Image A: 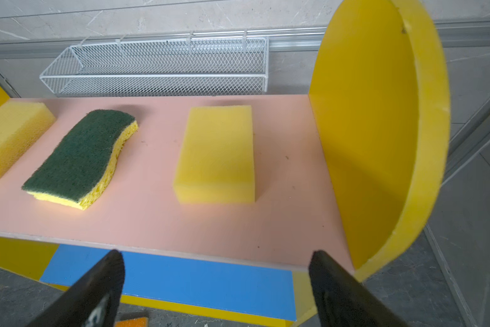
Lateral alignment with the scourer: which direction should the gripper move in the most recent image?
left

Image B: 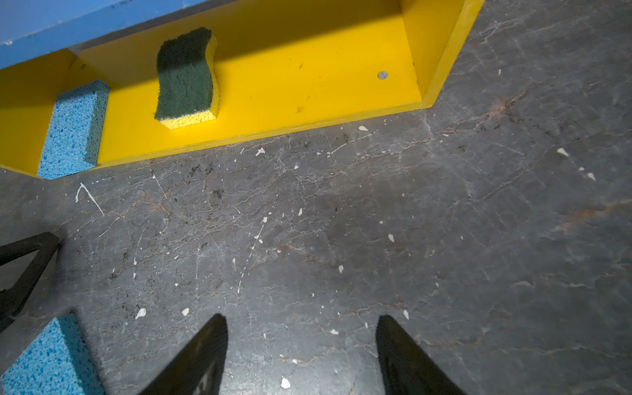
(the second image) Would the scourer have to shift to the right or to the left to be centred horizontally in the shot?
right

